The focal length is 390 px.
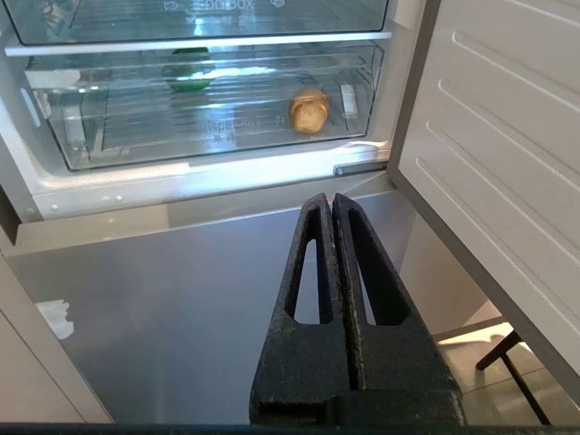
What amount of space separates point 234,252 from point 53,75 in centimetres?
32.7

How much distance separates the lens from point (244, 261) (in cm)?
63.2

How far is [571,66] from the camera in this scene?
0.315 metres

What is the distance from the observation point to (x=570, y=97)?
321 millimetres

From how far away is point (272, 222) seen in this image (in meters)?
0.597

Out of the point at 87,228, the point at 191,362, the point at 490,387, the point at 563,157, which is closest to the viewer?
the point at 563,157

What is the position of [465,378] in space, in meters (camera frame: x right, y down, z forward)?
(0.544, 0.502, 1.213)

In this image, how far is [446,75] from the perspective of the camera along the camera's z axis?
45.8cm

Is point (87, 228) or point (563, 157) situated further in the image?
point (87, 228)

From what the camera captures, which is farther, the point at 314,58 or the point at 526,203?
the point at 314,58

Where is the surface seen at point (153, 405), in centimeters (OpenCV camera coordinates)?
(-29.2, 40.1, 84.0)

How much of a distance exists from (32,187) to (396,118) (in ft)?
1.722

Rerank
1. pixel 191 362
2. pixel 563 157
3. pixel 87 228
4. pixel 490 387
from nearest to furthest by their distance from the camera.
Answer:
1. pixel 563 157
2. pixel 87 228
3. pixel 191 362
4. pixel 490 387

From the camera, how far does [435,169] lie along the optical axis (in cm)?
51.0

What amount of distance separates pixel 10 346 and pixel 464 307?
1103 mm

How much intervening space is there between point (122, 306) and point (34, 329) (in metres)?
0.237

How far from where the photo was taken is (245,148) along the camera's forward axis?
0.603 m

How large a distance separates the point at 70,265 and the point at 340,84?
46.4cm

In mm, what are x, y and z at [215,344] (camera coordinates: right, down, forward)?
(-145, 244, 756)

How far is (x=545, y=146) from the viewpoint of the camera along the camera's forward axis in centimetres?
35.1

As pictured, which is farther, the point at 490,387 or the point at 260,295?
the point at 490,387

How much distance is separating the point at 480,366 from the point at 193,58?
1236mm

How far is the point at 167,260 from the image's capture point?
582 mm
